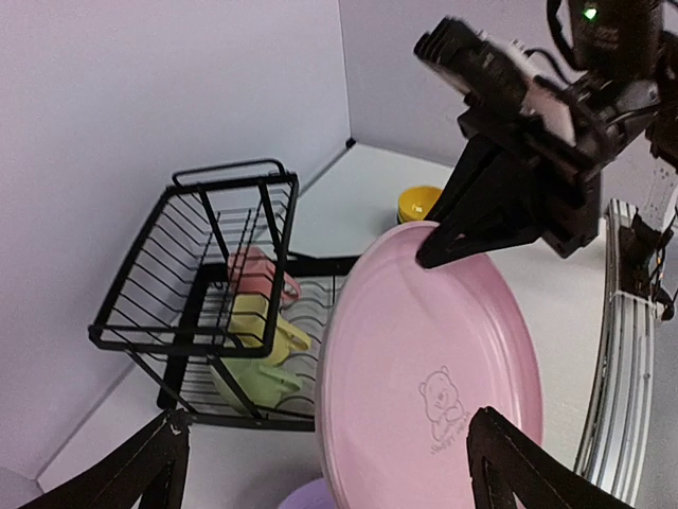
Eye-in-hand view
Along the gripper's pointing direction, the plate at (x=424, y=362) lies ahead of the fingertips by 80 millimetres.
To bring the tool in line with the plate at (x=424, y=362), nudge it right.
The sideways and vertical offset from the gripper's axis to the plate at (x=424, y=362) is 52 millimetres right and 48 millimetres down.
